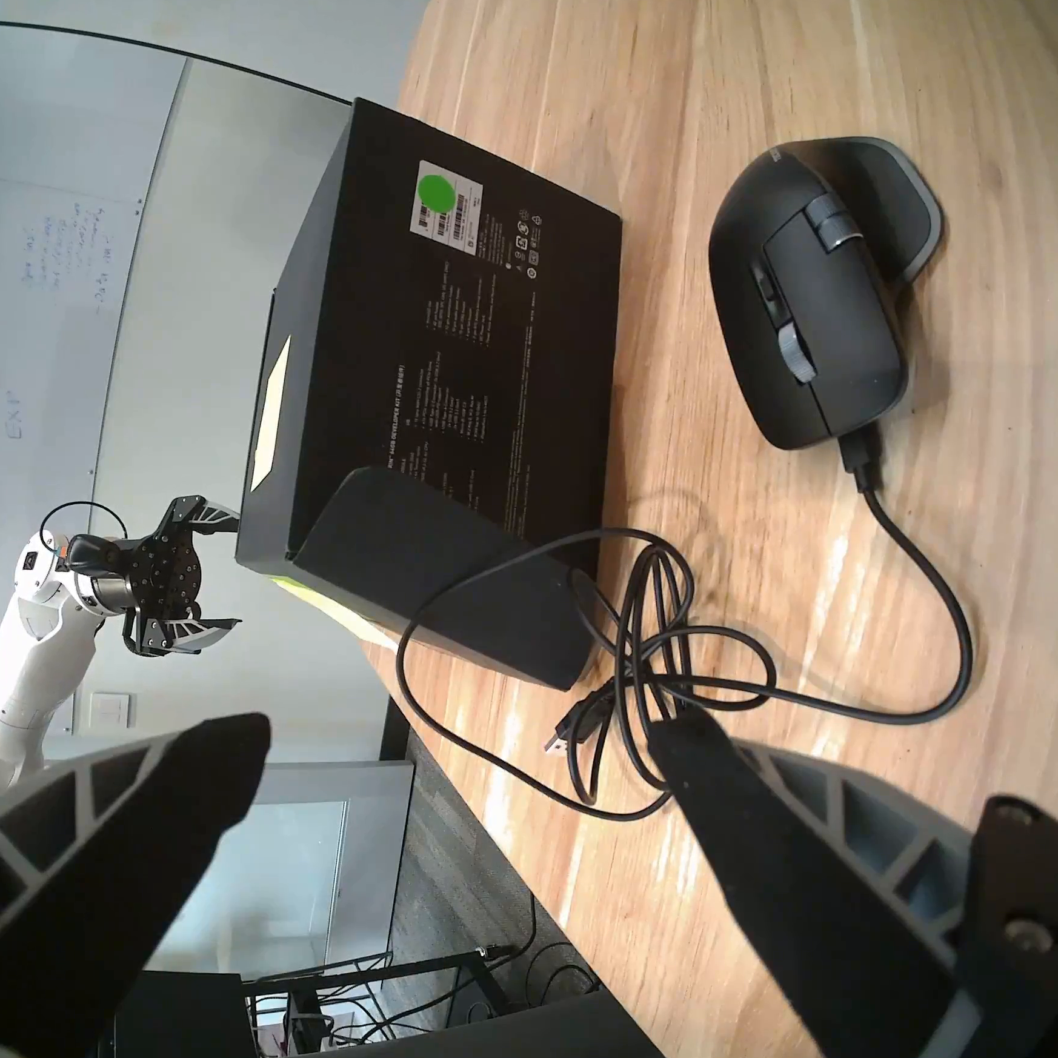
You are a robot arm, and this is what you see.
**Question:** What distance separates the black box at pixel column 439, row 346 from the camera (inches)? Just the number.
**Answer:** 10.2

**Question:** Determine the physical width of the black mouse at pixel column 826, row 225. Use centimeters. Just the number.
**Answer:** 6.5

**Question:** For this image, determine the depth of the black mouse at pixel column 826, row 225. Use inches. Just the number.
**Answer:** 6.1

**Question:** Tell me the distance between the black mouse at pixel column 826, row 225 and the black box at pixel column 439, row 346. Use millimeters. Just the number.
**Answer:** 157

